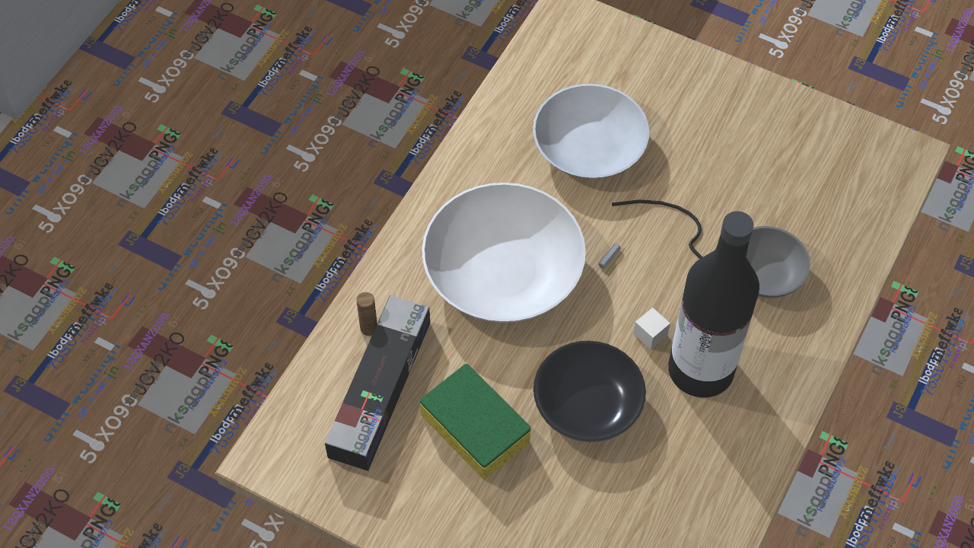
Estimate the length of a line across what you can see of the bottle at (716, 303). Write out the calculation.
True size ≈ 7.4 cm
Edge pixels: (682, 296), (753, 311)
Size in the image = √((753 - 682)² + (311 - 296)²) = 73 px
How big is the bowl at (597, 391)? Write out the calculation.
True size ≈ 12.5 cm
Edge pixels: (533, 391), (645, 391)
Size in the image = 645 - 533 = 112 px
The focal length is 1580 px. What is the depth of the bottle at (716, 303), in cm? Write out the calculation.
Depth = focal length × true size / size in the image = 1580 × 7.4 / 73 = 160.2 cm
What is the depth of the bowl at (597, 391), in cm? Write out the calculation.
Depth = focal length × true size / size in the image = 1580 × 12.5 / 112 = 176.3 cm
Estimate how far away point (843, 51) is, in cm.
309.0
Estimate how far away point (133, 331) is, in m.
2.76
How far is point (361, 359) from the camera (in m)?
1.76
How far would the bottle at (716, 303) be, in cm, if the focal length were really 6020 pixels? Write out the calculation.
Depth = focal length × true size / size in the image = 6020 × 7.4 / 73 = 610.2 cm
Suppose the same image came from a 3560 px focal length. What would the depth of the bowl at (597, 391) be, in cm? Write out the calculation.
Depth = focal length × true size / size in the image = 3560 × 12.5 / 112 = 397.3 cm
